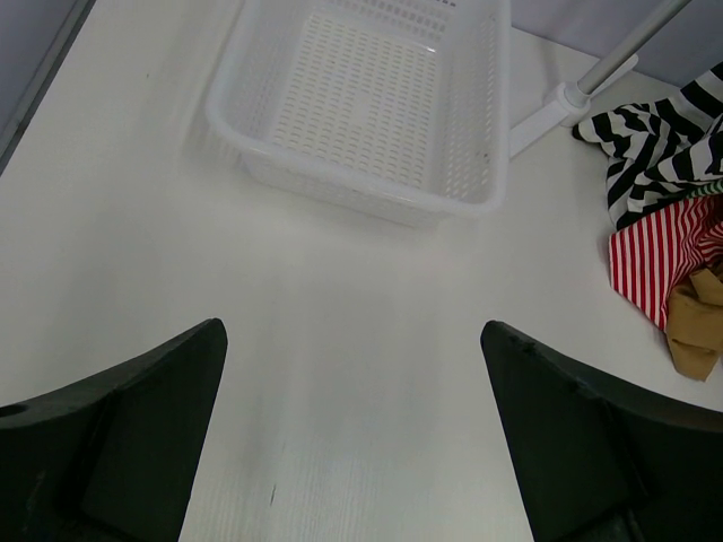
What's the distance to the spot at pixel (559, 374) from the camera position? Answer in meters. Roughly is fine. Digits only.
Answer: 0.10
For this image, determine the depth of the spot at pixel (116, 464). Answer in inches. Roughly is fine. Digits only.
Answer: 3
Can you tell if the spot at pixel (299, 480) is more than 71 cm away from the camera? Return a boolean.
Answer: False
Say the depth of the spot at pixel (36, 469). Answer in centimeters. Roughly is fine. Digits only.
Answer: 6
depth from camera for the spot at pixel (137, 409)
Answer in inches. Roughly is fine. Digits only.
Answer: 4
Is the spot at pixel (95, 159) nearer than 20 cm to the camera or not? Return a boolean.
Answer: False
